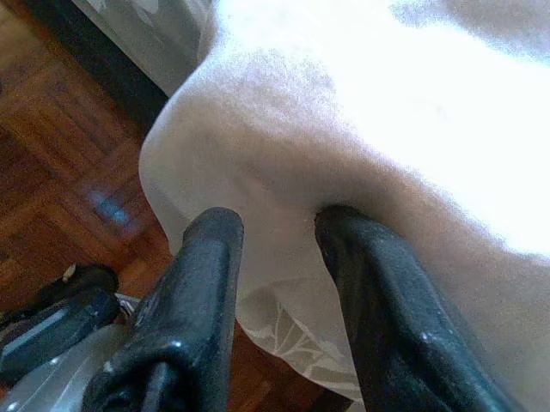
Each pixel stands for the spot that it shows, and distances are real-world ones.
A straight line from the point at column 225, row 247 to the point at column 48, row 181 would be 70.3 cm long.
A straight line from the point at column 314, row 81 to the point at column 491, row 282 would be 6.6 cm long.
A straight line from the point at column 474, row 227 to the point at column 522, row 269 would be 1.4 cm long.
The estimated depth of the point at column 139, row 278 from the camera is 70.1 cm.
The camera is separated from the point at column 474, row 227 by 8.3 cm.
The estimated depth of the point at column 522, row 269 from the camera is 8.0 cm.
The point at column 225, row 247 is at a depth of 7.3 cm.
The point at column 314, row 81 has a depth from the camera of 8.6 cm.
